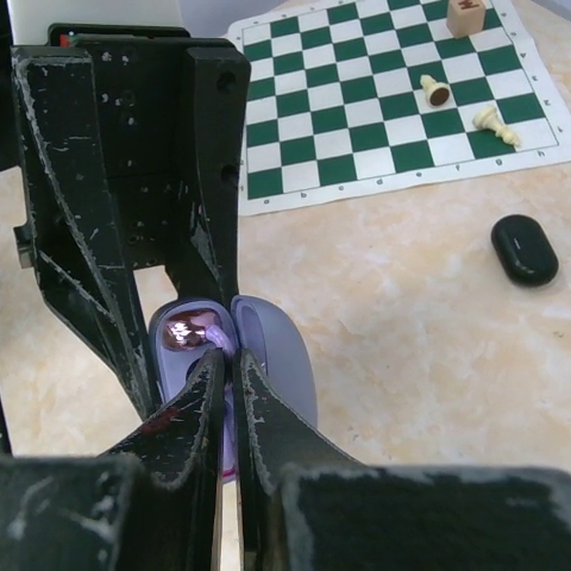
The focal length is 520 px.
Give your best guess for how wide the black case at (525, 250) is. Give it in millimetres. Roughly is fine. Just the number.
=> 39
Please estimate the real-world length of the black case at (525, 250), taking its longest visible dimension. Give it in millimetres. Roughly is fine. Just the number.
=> 64
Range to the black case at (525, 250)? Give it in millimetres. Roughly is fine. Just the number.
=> 408
